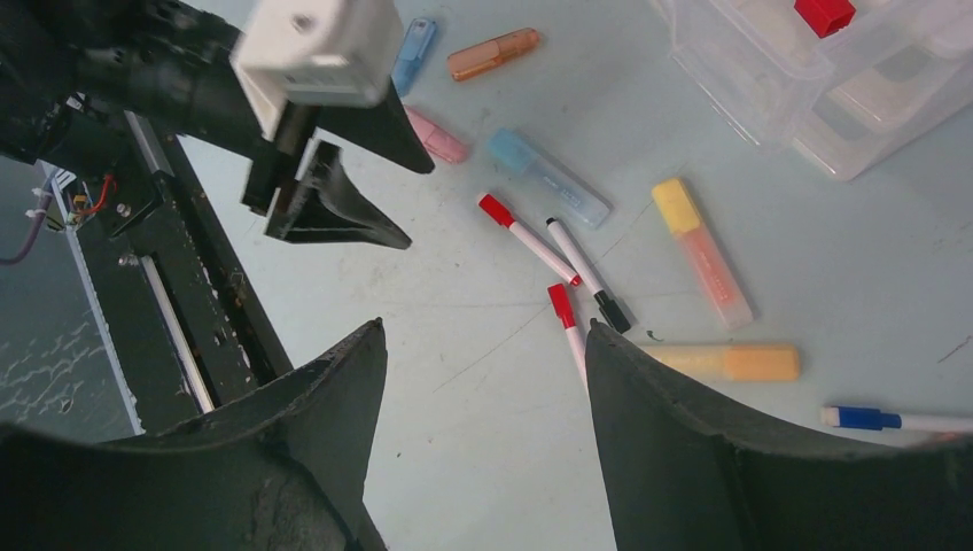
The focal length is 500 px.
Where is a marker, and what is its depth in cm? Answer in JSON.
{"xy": [491, 206], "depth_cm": 40.0}
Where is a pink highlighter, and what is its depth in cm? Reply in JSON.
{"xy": [444, 146], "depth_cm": 42.9}
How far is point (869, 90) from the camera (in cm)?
29.0
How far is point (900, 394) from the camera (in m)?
0.305
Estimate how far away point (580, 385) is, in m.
0.359
